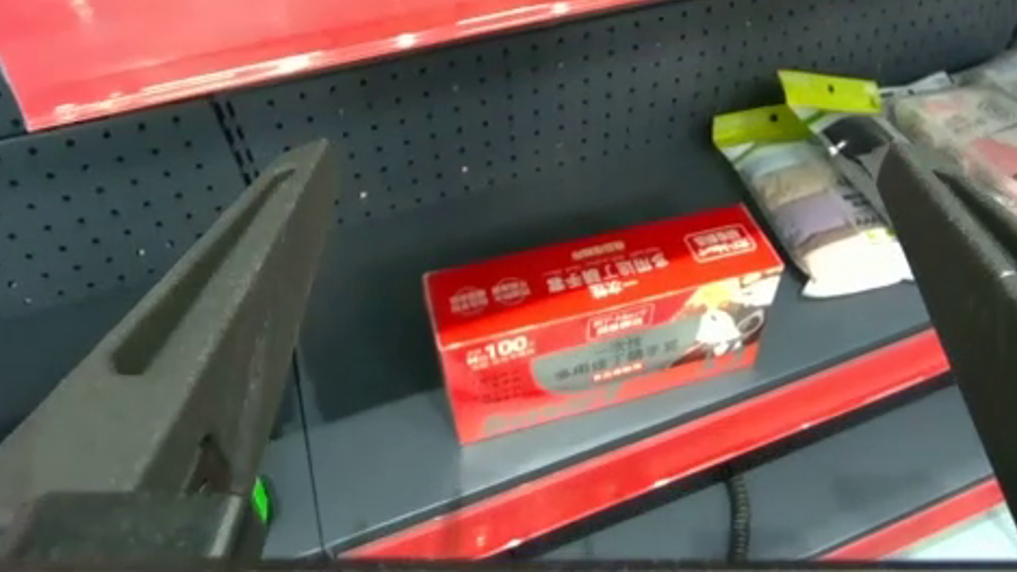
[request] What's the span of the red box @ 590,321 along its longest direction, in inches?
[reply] 9.1 in
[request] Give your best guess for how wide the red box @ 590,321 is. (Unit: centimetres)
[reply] 12.5 cm
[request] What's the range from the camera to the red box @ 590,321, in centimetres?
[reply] 46.2 cm
